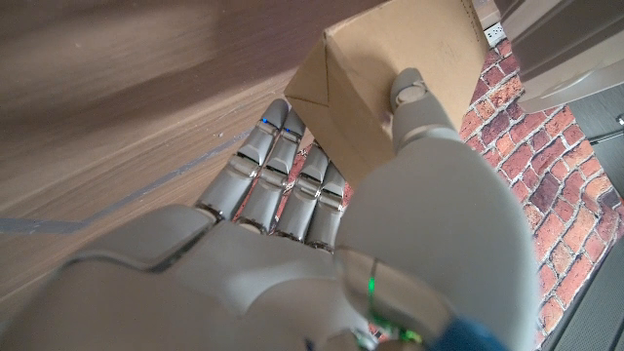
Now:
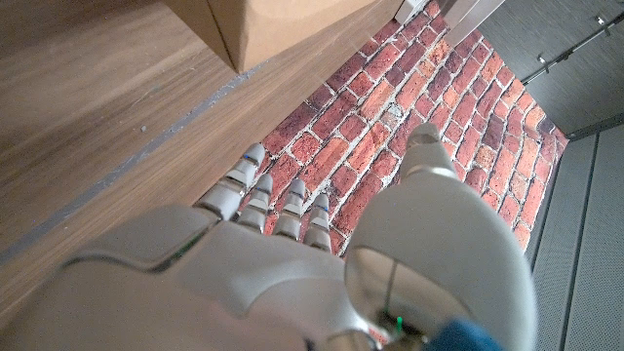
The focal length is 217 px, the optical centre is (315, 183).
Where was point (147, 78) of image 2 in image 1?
[237, 99]
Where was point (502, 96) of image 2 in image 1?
[564, 155]
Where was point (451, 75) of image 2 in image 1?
[511, 121]
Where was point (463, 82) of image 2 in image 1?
[523, 131]
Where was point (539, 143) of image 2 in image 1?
[597, 217]
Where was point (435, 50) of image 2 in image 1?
[499, 91]
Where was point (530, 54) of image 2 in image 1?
[609, 112]
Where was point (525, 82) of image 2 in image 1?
[594, 141]
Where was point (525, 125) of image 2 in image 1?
[584, 193]
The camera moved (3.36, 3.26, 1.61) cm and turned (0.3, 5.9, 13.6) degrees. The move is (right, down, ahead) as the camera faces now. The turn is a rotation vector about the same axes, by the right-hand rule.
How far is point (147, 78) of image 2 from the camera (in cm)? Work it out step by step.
Same point in image 1: (237, 99)
Lens distortion: small, but non-square pixels can throw off triangulation
Depth by eye ≈ 19.5 cm
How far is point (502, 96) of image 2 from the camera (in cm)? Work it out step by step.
Same point in image 1: (564, 155)
Lens distortion: small, but non-square pixels can throw off triangulation
Depth by eye ≈ 90.5 cm
